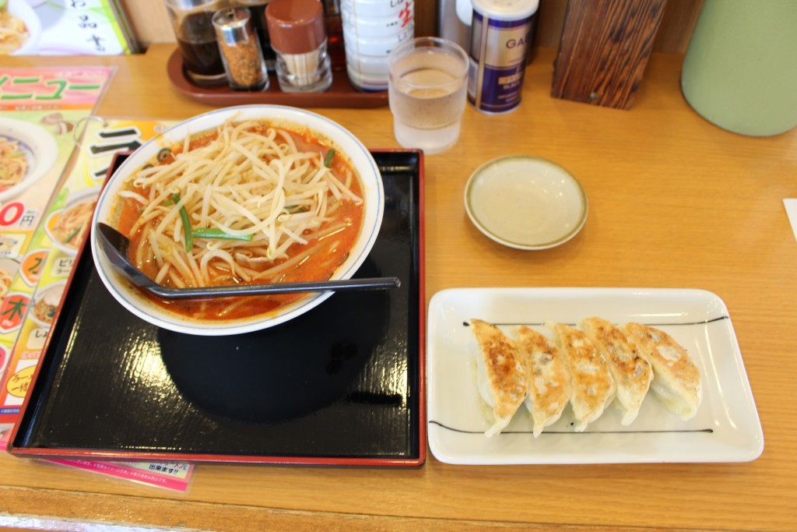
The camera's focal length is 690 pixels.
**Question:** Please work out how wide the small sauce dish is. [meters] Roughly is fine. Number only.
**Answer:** 0.10

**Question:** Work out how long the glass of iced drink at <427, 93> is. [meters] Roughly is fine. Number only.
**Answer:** 0.10

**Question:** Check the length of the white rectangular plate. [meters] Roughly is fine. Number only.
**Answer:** 0.22

